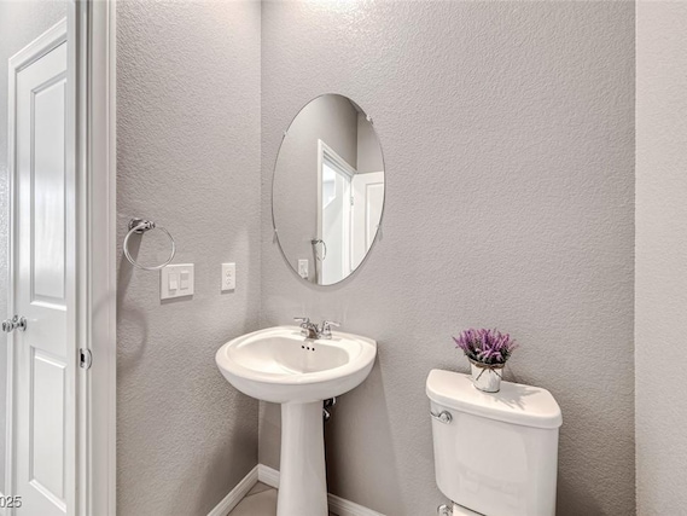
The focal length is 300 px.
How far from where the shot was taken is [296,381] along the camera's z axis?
94 cm

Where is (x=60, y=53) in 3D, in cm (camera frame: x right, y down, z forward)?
(-118, -85, 125)

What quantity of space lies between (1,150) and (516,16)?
2342 mm

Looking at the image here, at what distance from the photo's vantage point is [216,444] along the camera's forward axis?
4.46 ft

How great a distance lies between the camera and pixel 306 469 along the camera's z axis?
121 centimetres

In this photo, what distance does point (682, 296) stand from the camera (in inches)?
26.7

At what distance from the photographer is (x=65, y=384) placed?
4.02 ft

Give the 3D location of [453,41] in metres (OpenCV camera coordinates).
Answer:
(0.42, -0.82, 1.16)

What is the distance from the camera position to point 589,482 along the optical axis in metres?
0.99

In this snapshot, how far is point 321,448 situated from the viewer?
1.26 metres

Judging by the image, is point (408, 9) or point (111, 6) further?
point (408, 9)

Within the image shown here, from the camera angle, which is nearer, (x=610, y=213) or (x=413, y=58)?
(x=610, y=213)

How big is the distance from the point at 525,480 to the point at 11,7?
9.24 ft

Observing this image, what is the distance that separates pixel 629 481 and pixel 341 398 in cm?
100

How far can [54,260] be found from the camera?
1.27 metres

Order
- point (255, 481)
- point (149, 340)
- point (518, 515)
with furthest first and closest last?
point (255, 481)
point (149, 340)
point (518, 515)

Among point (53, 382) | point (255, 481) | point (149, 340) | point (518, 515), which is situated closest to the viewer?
point (518, 515)

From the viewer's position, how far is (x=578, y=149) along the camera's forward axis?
0.99 meters

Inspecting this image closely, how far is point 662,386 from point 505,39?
116 cm

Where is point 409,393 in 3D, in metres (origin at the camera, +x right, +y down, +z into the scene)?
(0.27, 0.55, 1.25)

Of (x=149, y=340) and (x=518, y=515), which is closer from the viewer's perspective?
(x=518, y=515)

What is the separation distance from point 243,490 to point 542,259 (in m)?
1.69

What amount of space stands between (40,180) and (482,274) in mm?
1902
